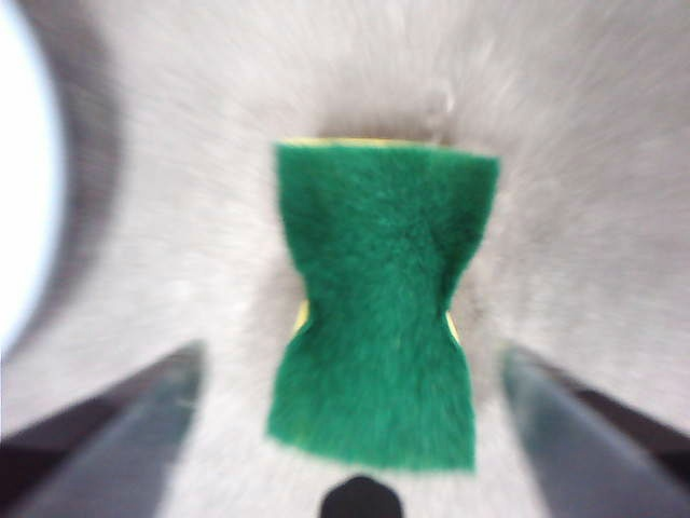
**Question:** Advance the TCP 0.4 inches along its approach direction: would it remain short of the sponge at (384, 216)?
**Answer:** yes

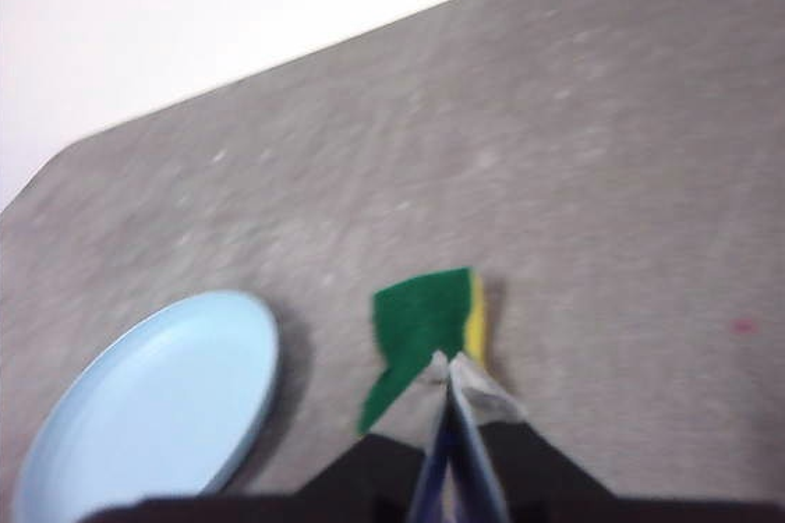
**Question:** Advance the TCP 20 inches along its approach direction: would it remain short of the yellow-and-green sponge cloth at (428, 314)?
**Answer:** no

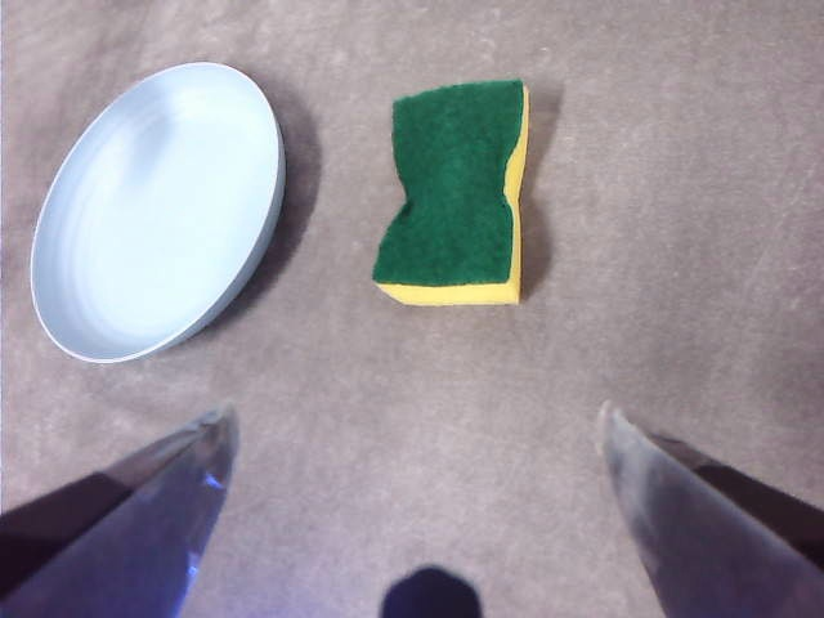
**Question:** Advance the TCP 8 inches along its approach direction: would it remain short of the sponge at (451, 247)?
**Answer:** no

